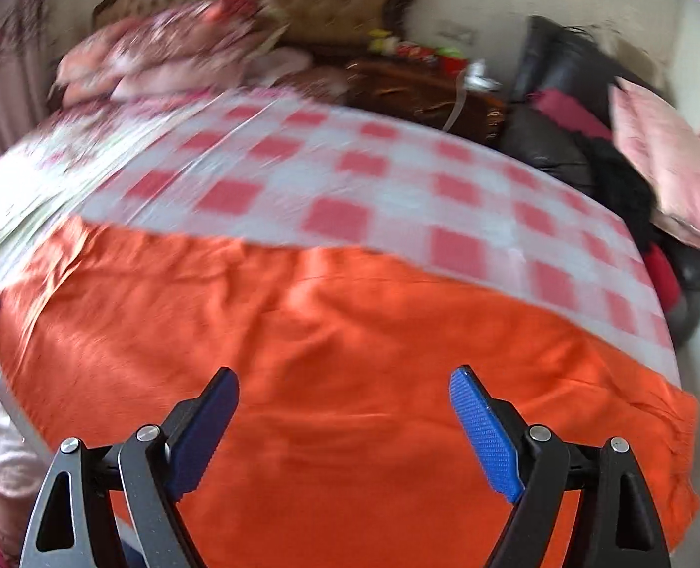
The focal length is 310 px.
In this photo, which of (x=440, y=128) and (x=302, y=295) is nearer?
(x=302, y=295)

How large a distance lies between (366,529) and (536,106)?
1171mm

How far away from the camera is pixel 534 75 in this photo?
804mm

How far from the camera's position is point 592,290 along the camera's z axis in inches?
10.58

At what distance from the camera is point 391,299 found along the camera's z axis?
212 millimetres

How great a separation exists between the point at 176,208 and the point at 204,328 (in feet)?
0.508

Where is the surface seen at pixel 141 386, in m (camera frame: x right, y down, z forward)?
(-0.141, 0.069, 0.164)

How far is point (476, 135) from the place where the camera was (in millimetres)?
938

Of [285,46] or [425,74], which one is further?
[285,46]

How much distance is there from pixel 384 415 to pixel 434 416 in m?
0.033

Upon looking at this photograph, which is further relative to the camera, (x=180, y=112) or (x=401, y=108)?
(x=401, y=108)

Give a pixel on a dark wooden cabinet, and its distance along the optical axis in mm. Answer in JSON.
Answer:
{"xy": [423, 91], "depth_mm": 868}

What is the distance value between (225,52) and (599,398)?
127.9 centimetres

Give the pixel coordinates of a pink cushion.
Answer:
(667, 161)

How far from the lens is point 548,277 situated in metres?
0.270

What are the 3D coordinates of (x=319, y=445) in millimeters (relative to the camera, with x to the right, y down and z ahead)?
(-17, 91, 157)

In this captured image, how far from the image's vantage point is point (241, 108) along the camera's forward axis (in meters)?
0.449

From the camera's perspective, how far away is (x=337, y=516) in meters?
0.133

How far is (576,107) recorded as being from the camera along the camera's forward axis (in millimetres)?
669
